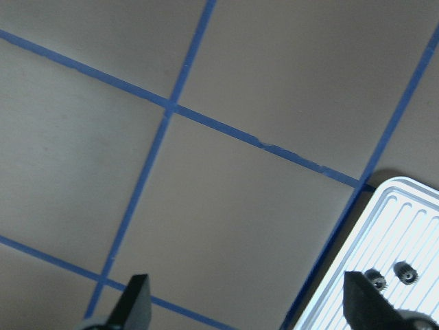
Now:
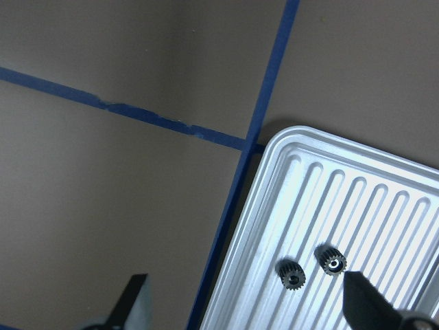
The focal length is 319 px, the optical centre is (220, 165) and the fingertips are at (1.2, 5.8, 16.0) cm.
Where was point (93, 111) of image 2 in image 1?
[253, 148]
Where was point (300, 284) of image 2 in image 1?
[382, 288]
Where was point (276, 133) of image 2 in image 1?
[386, 180]
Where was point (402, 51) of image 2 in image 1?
out of view
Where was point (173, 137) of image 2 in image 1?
[307, 172]
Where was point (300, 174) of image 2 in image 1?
[394, 208]
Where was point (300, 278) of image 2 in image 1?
[382, 284]
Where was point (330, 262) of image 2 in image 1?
[406, 274]
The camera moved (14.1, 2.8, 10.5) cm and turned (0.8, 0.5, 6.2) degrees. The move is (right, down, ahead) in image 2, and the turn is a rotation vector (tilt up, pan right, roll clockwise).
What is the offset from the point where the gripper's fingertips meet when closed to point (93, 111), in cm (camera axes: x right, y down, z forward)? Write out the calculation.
Same point in image 1: (253, 148)
Lens distortion: small
With the camera's turn undone = (253, 148) rotated by (-0.8, -0.5, -6.2) degrees = (248, 149)
Shift in x = 248 - 93 = 155 px
Pixels from centre = 248 - 220 = 28 px
Depth = (focal length * move right - pixels from centre * move ahead) / shift = (319 * 14.1 - 28 * 10.5) / 155 = (4497.9 - 294) / 155 = 4203.9 / 155 = 27.1 cm
Right of the camera = (x - centre x) * depth / focal length = (93 - 220) * 27.1 / 319 = -10.8 cm
Down from the camera = (y - centre y) * depth / focal length = (111 - 165) * 27.1 / 319 = -4.6 cm
From the fingertips = (right, down, depth) - fingertips = (-10.8, -4.6, 27.1) - (1.2, 5.8, 16.0) = (-12.0, -10.4, 11.1) cm
Between the fingers? no
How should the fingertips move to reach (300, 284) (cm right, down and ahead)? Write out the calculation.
Same point in image 1: (382, 288)
Lens distortion: small
With the camera's turn undone = (382, 288) rotated by (-0.8, -0.5, -6.2) degrees = (392, 274)
Shift in x = 392 - 300 = 92 px
Pixels from centre = 392 - 220 = 172 px
Depth = (focal length * move right - pixels from centre * move ahead) / shift = (319 * 14.1 - 172 * 10.5) / 92 = (4497.9 - 1806) / 92 = 2691.9 / 92 = 29.3 cm
Right of the camera = (x - centre x) * depth / focal length = (300 - 220) * 29.3 / 319 = 7.3 cm
Down from the camera = (y - centre y) * depth / focal length = (284 - 165) * 29.3 / 319 = 10.9 cm
From the fingertips = (right, down, depth) - fingertips = (7.3, 10.9, 29.3) - (1.2, 5.8, 16.0) = (6.1, 5.1, 13.3) cm
Between the fingers? no
